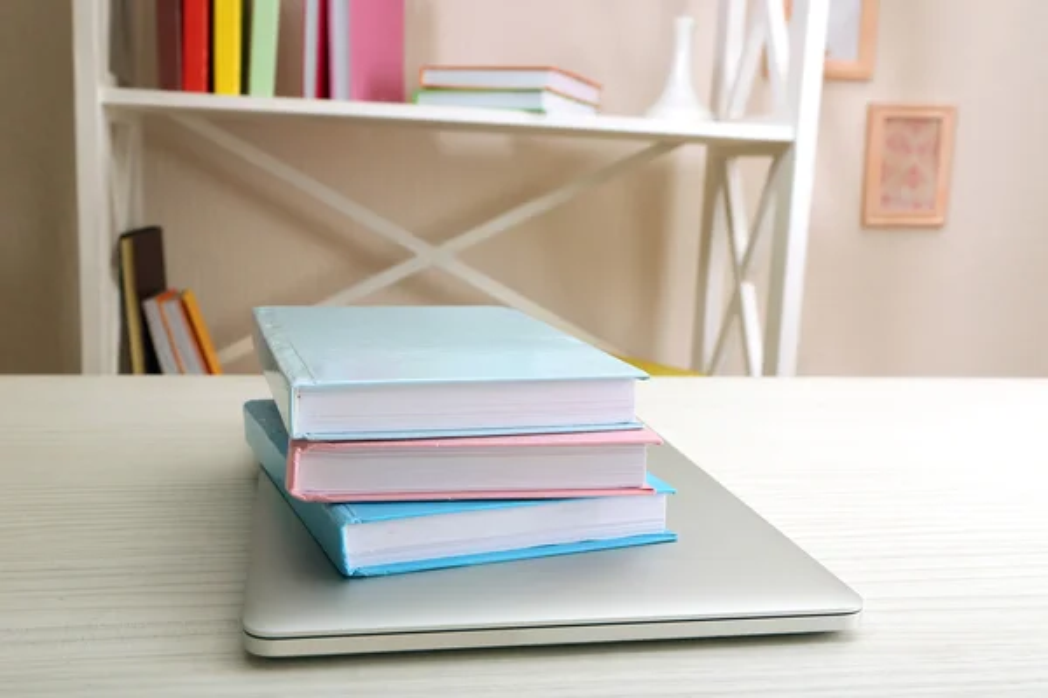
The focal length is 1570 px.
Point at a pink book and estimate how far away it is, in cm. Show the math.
Position in the image: (474, 466)
Edge pixels: (289, 473), (645, 463)
Apparent size = √((645 − 289)² + (473 − 463)²) = 356 px
Actual size ≈ 15.3 cm
Depth = focal length × actual size / apparent size = 1570 × 15.3 / 356 = 67.5 cm
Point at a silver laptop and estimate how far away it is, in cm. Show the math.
Position in the image: (547, 592)
Edge pixels: (248, 602), (841, 581)
Apparent size = √((841 − 248)² + (602 − 581)²) = 593 px
Actual size ≈ 24.2 cm
Depth = focal length × actual size / apparent size = 1570 × 24.2 / 593 = 64.1 cm
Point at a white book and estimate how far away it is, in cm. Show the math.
Position in the image: (505, 100)
Edge pixels: (416, 95), (596, 109)
Apparent size = √((596 − 416)² + (109 − 95)²) = 181 px
Actual size ≈ 20.1 cm
Depth = focal length × actual size / apparent size = 1570 × 20.1 / 181 = 174.3 cm
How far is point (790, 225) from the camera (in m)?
1.812
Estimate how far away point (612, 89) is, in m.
2.155
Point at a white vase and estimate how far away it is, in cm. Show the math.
Position in the image: (680, 81)
Edge pixels: (676, 119), (683, 16)
Apparent size = √((683 − 676)² + (119 − 16)²) = 103 px
Actual size ≈ 12.7 cm
Depth = focal length × actual size / apparent size = 1570 × 12.7 / 103 = 193.6 cm
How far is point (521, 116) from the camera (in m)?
1.730
